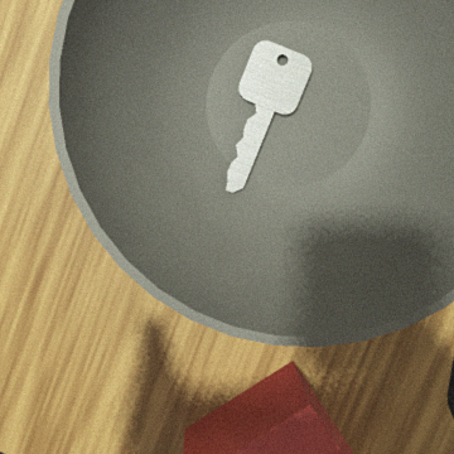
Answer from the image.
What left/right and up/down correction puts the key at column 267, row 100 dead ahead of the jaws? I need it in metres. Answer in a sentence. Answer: The end effector points straight at the key at column 267, row 100 after shifting 0.02m to the right and 0.00m up.
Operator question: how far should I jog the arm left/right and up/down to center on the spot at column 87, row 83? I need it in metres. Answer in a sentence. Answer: For a straight-on approach to the spot at column 87, row 83, shift the end effector 0.04m to the left and 0.02m up.
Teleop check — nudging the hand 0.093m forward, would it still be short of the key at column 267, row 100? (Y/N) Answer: Y.
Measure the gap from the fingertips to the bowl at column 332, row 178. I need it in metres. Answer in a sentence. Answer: The bowl at column 332, row 178 is located 0.16m from the end effector's fingertips.
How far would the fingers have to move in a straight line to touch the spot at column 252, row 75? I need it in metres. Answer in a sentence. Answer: The gap between the jaw tips and the spot at column 252, row 75 is about 0.16m.
